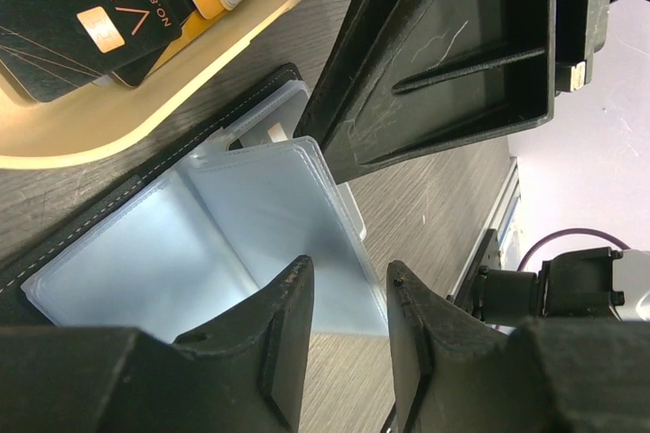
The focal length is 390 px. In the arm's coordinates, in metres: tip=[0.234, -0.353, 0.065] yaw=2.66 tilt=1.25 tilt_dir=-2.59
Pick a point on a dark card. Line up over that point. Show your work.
Dark card: pixel (60, 41)
Going straight down, the gripper lands at: (266, 263)
Error right in the picture ≈ -0.084 m
Error up in the picture ≈ 0.061 m
Picture right, in the arm's axes = (cos(yaw), sin(yaw)) = (cos(2.66), sin(2.66)) = (-0.886, 0.463)
Picture up, in the arm's axes = (-sin(yaw), cos(yaw)) = (-0.463, -0.886)
Move = error right · picture right + error up · picture up = -0.084 · (-0.886, 0.463) + 0.061 · (-0.463, -0.886) = (0.046, -0.093) m
Goal = tip + move = (0.234, -0.353) + (0.046, -0.093) = (0.280, -0.446) m
Length of the move = √(0.046² + (-0.093)²) = 0.104 m
Already lined up (within 0.02 m)? 0.104 ≥ 0.02, so no
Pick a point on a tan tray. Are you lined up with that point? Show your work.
Tan tray: pixel (63, 133)
Going straight down, the gripper lands at: (266, 263)
Error right in the picture ≈ -0.086 m
Error up in the picture ≈ 0.034 m
Picture right, in the arm's axes = (cos(yaw), sin(yaw)) = (cos(2.66), sin(2.66)) = (-0.886, 0.463)
Picture up, in the arm's axes = (-sin(yaw), cos(yaw)) = (-0.463, -0.886)
Move = error right · picture right + error up · picture up = -0.086 · (-0.886, 0.463) + 0.034 · (-0.463, -0.886) = (0.060, -0.070) m
Goal = tip + move = (0.234, -0.353) + (0.060, -0.070) = (0.294, -0.423) m
Length of the move = √(0.060² + (-0.070)²) = 0.092 m
Lined up (within 0.02 m)? 0.092 ≥ 0.02, so no
